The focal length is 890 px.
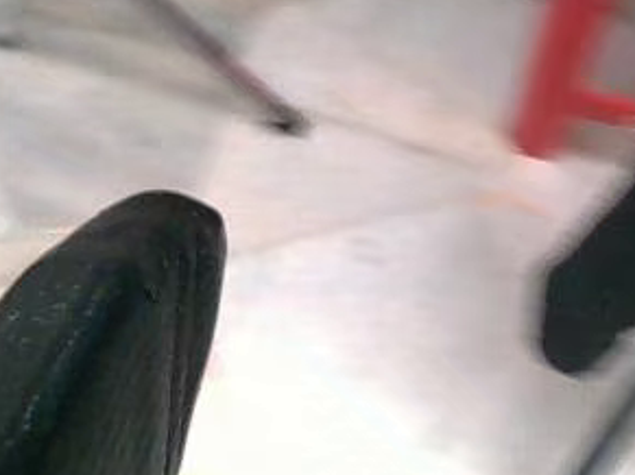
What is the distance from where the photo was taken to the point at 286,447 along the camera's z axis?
0.862 m

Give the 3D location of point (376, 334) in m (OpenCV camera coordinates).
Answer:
(0.061, 0.097, 0.890)

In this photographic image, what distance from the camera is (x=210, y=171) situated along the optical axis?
0.974m

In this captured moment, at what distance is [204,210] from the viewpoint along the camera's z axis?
0.328 ft

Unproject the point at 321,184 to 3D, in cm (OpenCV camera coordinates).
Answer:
(0.7, -5.8, 95.6)

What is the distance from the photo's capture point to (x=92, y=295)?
7.4 cm

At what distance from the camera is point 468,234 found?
915 mm

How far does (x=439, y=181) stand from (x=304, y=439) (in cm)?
29.9

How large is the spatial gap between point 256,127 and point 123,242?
91.7cm

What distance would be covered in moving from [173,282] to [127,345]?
0.012 meters

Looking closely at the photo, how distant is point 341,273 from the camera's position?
36.10 inches

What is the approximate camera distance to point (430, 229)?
3.026 ft

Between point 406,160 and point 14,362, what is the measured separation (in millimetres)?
900

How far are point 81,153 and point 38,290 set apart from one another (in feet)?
3.122

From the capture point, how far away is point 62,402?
0.065 meters

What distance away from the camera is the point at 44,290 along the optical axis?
2.98 inches

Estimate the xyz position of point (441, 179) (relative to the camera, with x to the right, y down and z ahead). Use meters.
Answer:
(0.135, -0.062, 0.941)

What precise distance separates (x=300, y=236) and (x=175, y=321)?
0.850 meters
